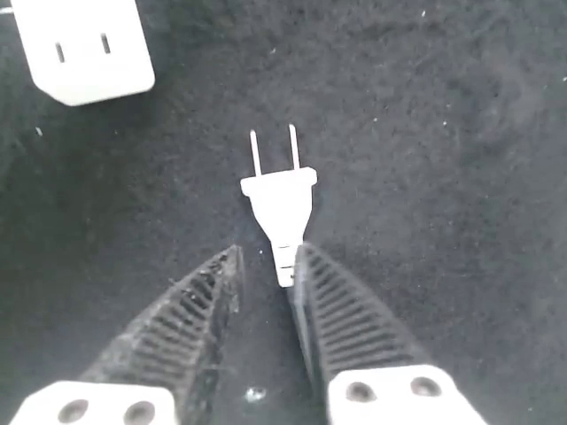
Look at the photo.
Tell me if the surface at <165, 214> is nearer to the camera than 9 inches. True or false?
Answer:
true
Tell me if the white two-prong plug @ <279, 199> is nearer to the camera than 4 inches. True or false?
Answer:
false
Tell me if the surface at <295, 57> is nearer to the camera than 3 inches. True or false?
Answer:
false
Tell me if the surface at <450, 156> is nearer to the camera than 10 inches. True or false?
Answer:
true
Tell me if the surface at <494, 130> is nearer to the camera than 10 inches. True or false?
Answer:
true
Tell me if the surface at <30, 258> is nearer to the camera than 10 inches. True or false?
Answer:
true
